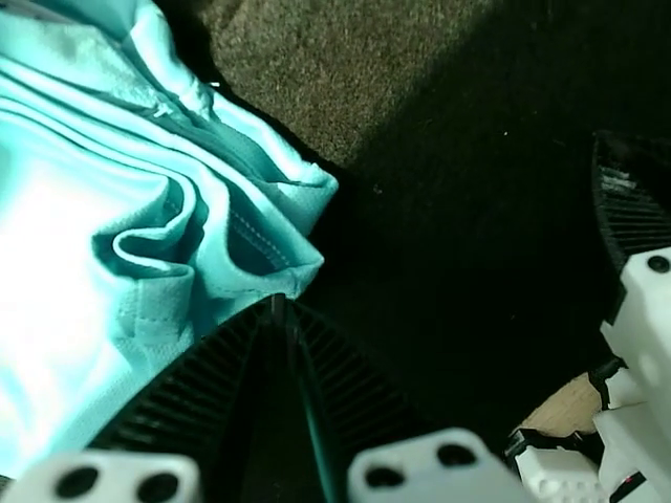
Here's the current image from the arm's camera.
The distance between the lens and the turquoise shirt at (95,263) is 159 mm.
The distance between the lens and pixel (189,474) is 72 mm.
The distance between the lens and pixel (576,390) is 213 mm.
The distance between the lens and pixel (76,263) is 162 mm.
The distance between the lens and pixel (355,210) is 177 mm.
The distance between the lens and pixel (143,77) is 149 mm.
